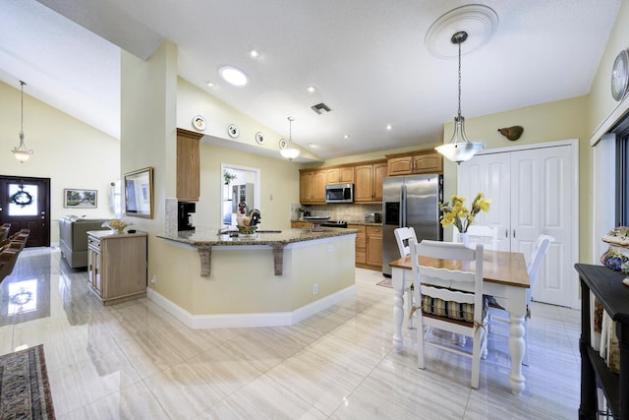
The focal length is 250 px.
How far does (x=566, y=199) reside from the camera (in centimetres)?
310

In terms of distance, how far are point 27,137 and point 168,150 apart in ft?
23.4

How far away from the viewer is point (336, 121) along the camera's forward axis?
4344 mm

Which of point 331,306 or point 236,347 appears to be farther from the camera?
point 331,306

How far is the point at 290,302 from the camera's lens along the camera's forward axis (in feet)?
8.76

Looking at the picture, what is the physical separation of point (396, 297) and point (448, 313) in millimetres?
428

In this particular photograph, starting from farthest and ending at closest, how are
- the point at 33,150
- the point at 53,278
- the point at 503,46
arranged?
the point at 33,150 → the point at 53,278 → the point at 503,46

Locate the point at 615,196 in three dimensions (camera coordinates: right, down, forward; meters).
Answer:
(2.91, -0.13, 2.45)

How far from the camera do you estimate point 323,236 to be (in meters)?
2.93

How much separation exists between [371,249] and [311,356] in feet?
10.6

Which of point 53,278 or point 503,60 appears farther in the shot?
point 53,278

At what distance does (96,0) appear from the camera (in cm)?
261

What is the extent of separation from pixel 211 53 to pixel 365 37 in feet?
6.25

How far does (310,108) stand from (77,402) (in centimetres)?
401

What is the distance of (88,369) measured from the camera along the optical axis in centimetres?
192

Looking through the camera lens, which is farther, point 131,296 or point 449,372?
point 131,296

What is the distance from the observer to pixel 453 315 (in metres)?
1.85

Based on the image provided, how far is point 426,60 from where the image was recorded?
9.04 ft

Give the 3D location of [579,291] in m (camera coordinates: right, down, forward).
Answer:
(3.20, 0.98, 3.06)

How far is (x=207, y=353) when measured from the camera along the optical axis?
2137 mm

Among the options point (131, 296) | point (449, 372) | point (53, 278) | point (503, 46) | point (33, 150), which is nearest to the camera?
point (449, 372)

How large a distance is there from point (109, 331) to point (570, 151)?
5.47 metres

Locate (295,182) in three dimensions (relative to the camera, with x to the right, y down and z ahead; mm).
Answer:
(-490, -703, 6488)
